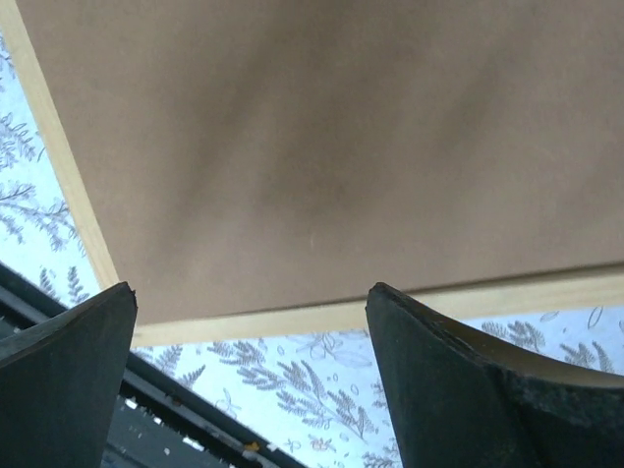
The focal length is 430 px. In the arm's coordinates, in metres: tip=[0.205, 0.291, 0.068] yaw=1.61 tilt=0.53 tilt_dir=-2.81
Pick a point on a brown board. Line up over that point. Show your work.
Brown board: at (329, 146)
Where the gripper would land: (272, 234)
Gap right in the picture ≈ 0.026 m
Gap up in the picture ≈ 0.042 m
Picture right, in the arm's axes = (cos(yaw), sin(yaw)) = (cos(1.61), sin(1.61)) = (-0.039, 0.999)
Picture up, in the arm's axes = (-sin(yaw), cos(yaw)) = (-0.999, -0.039)
Move = gap right · picture right + gap up · picture up = 0.026 · (-0.039, 0.999) + 0.042 · (-0.999, -0.039) = (-0.043, 0.024) m
Target = tip + move = (0.205, 0.291) + (-0.043, 0.024) = (0.162, 0.315) m
Length of the move = √((-0.043)² + 0.024²) = 0.049 m
Already lined up (within 0.02 m)? 0.049 ≥ 0.02, so no
